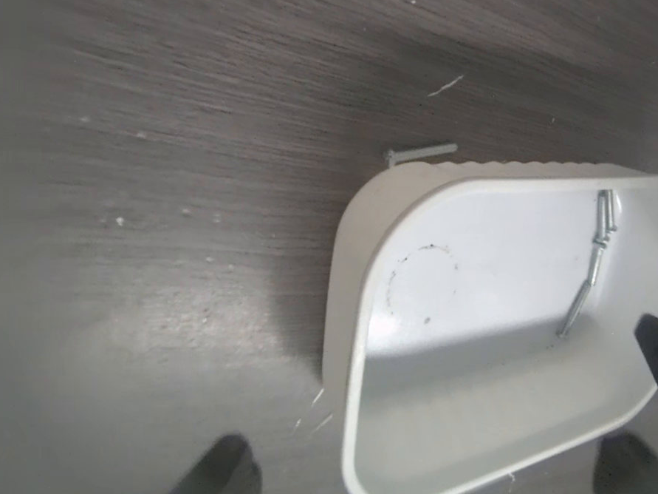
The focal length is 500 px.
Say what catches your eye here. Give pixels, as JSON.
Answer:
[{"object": "box", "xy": [348, 299]}]

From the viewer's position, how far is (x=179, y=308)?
23.8 cm

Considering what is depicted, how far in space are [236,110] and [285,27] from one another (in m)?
0.038

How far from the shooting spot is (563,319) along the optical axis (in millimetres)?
345

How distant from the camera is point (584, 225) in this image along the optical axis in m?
0.317

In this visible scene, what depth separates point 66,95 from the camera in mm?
192

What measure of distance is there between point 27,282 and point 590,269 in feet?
1.063

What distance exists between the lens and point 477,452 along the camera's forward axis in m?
0.287

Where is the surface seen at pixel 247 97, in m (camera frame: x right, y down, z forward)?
(-0.032, -0.060, 0.212)

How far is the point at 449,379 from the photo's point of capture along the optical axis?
0.321 metres

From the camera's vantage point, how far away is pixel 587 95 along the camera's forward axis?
0.911ft

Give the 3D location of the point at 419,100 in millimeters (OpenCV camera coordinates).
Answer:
(47, -69, 240)

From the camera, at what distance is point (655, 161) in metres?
0.323

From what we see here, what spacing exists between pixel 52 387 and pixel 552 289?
285 mm

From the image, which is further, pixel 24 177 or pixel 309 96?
pixel 309 96

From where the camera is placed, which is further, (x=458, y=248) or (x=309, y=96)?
(x=458, y=248)

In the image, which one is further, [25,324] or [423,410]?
[423,410]

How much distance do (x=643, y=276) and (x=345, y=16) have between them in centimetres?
26.1
